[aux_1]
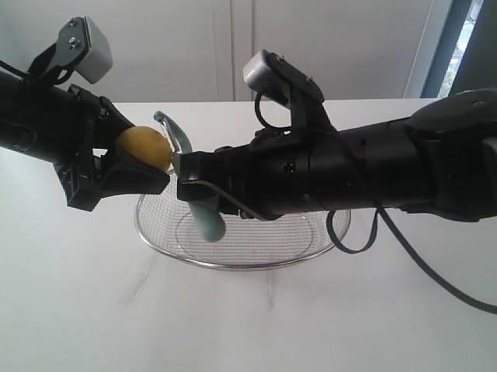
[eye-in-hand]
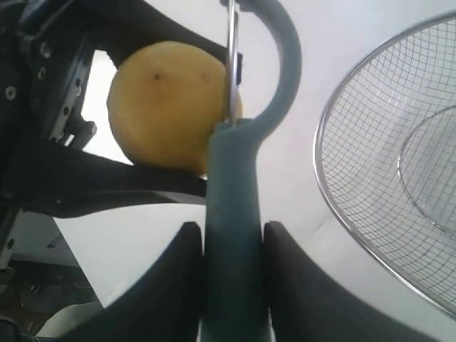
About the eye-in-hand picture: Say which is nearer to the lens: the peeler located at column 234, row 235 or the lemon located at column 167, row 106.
the peeler
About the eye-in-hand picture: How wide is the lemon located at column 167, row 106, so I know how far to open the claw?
4.3cm
